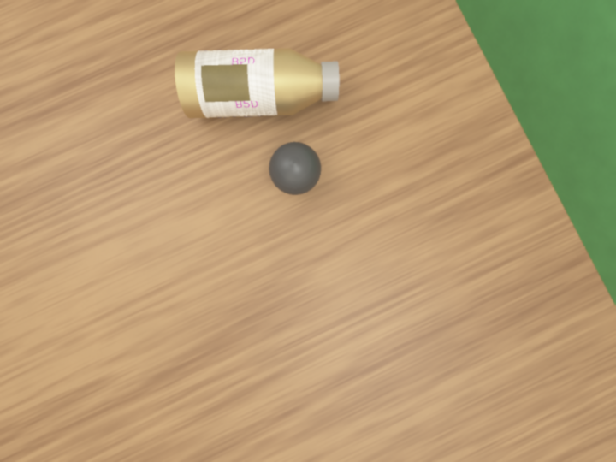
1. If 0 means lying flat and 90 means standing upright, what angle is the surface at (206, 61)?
17°
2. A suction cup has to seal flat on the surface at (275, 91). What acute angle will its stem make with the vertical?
40°
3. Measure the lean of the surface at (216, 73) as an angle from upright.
83°
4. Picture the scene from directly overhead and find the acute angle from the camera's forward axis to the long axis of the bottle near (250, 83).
88°
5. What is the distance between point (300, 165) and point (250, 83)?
0.07 m
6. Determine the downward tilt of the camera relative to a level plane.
86°
